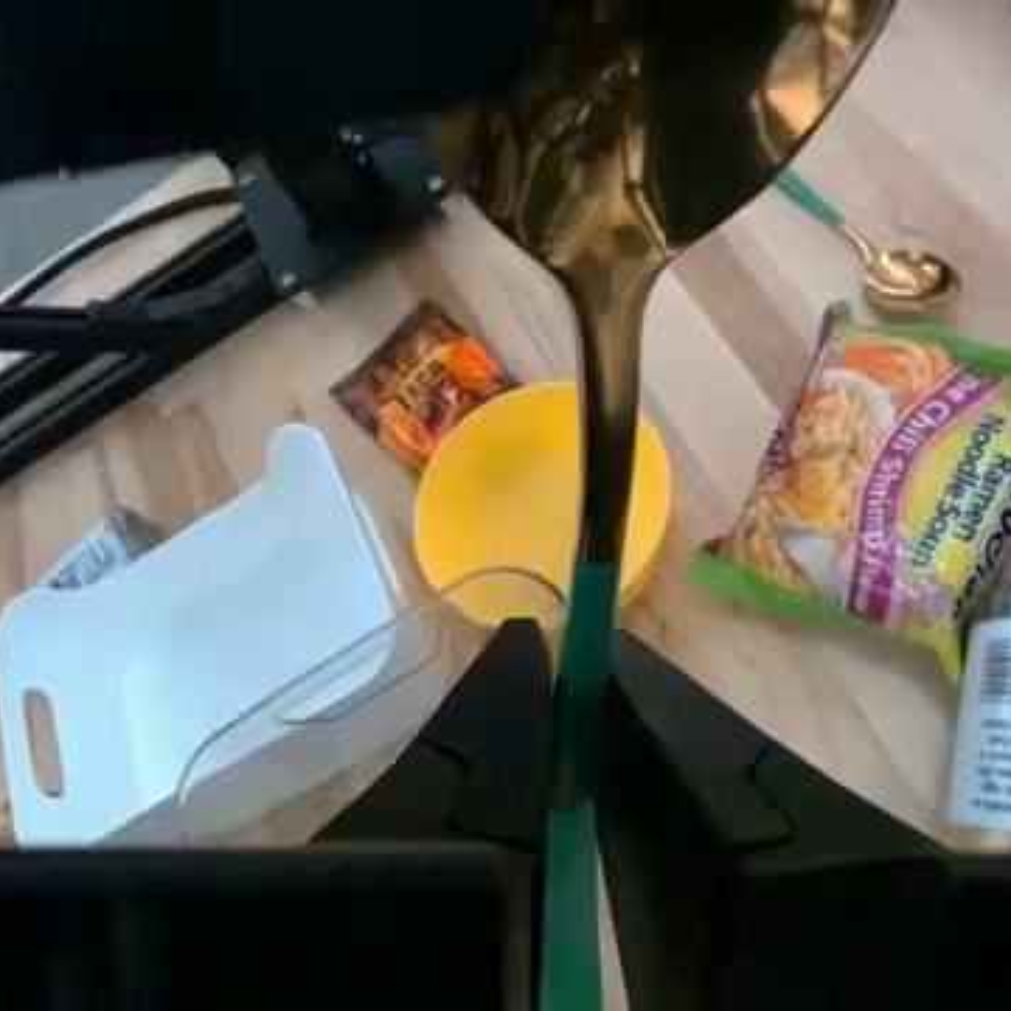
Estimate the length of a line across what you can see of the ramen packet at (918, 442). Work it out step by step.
Actual size ≈ 13.1 cm
Endpoints: (826, 618), (972, 343)
Size in pixels = sqrt((972 - 826)^2 + (618 - 343)^2) = 311 px
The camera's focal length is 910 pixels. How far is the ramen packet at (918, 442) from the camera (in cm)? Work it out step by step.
Depth = focal length * actual size / size in pixels = 910 * 13.1 / 311 = 38.3 cm
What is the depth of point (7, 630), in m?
0.447
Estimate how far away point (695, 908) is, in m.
0.065
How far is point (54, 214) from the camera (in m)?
2.144
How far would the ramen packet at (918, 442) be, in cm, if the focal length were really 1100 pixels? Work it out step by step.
Depth = focal length * actual size / size in pixels = 1100 * 13.1 / 311 = 46.3 cm
